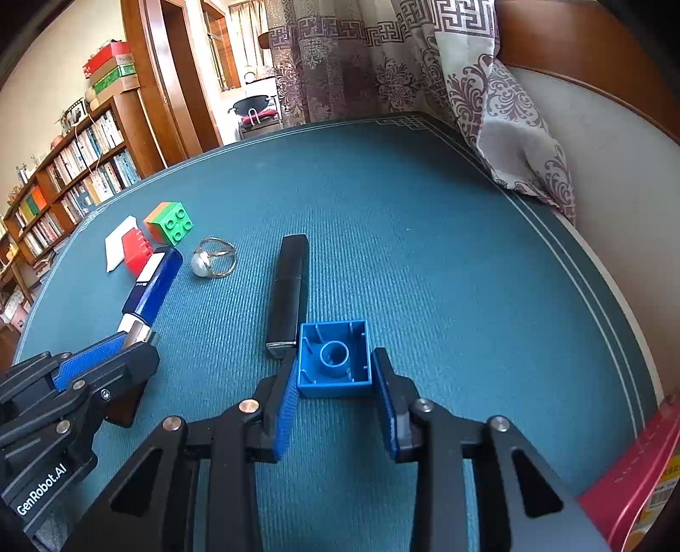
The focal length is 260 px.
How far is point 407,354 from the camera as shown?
0.13 metres

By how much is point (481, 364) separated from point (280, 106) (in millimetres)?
565

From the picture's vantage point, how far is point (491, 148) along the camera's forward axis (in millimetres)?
187

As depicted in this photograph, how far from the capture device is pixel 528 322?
124 mm

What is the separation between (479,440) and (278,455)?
6.3cm

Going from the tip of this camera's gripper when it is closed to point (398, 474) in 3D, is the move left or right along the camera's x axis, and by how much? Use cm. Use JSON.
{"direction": "right", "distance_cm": 2.6}

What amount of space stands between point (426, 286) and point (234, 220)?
0.18 meters

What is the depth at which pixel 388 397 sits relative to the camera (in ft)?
0.27

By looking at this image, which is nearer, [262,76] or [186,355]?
[186,355]

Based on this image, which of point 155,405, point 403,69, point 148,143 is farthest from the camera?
point 148,143

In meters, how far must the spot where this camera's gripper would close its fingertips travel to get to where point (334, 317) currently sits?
0.03

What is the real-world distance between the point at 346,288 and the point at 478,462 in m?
0.12

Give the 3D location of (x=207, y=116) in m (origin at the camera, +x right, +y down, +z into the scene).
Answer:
(-1.148, -1.554, 1.749)

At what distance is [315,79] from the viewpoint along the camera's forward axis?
0.35 m

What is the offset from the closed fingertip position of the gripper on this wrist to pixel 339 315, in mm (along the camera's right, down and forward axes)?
(1, -22, 18)

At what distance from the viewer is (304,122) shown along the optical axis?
1.449 ft

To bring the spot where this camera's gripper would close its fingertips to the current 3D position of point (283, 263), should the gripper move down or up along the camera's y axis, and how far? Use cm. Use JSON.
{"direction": "up", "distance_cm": 5.2}

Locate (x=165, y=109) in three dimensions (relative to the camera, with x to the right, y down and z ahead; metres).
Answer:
(-0.878, -0.930, 0.885)

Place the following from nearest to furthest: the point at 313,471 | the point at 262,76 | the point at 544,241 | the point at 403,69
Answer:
the point at 313,471 → the point at 544,241 → the point at 403,69 → the point at 262,76

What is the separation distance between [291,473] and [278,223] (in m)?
0.18

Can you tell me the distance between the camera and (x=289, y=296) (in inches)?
5.50

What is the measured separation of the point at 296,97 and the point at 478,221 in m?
0.44

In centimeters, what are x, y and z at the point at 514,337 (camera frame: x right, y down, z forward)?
(10.1, 2.7, 12.0)

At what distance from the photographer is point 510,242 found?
16.4 cm

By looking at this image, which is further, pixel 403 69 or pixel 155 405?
pixel 403 69

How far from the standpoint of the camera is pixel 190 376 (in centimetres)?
13.3
